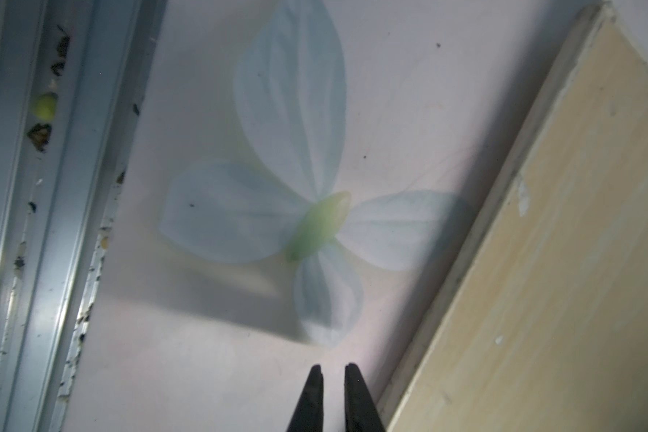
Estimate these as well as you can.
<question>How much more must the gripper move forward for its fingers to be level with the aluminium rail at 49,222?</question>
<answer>Ignoring sideways offset, the aluminium rail at 49,222 is ahead of the fingertips along the gripper's pointing direction by 0.9 cm.</answer>
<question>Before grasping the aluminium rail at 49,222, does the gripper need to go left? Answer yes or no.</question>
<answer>Yes.</answer>
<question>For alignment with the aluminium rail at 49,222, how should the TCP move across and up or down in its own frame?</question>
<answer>The alignment correction needed for the aluminium rail at 49,222 in gripper coordinates is 9.1 cm to the left and 5.5 cm up.</answer>
